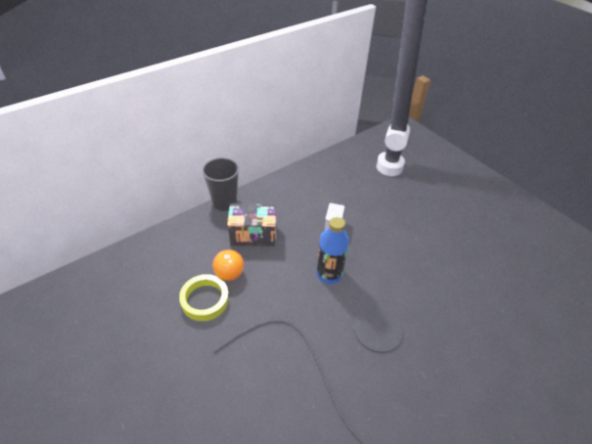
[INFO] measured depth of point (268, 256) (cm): 97.9
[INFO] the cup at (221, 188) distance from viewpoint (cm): 100.3
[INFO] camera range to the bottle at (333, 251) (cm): 85.3
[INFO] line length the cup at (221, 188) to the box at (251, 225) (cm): 12.9
